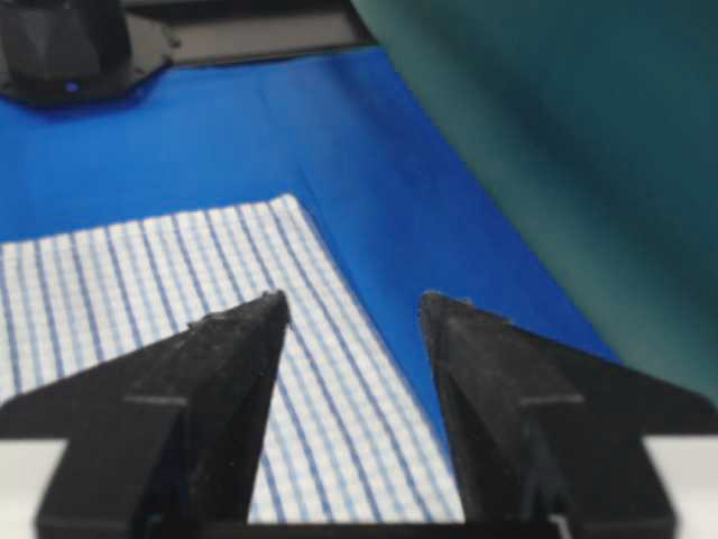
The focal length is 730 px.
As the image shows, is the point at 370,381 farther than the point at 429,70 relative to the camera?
No

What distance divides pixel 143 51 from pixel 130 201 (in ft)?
0.615

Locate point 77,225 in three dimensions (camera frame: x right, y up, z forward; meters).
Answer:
(-0.184, 0.036, 0.484)

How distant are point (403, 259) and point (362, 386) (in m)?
0.115

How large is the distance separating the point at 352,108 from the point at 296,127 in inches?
2.36

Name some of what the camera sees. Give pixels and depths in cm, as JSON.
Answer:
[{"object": "towel", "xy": [147, 282], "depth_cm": 45.2}]

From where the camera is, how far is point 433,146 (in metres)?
0.600

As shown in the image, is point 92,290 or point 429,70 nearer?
point 92,290

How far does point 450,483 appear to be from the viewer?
374 millimetres

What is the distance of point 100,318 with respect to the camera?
1.403ft

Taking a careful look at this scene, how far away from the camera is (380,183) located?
0.556 m

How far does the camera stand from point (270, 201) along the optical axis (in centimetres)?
52.5

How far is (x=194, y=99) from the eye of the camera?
0.611 metres

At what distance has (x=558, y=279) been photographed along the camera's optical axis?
510 millimetres

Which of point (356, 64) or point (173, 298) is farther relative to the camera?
point (356, 64)

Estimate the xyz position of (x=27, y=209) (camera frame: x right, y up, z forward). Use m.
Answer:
(-0.220, 0.047, 0.490)

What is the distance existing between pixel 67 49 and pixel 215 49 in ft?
0.470

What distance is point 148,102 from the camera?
599 millimetres
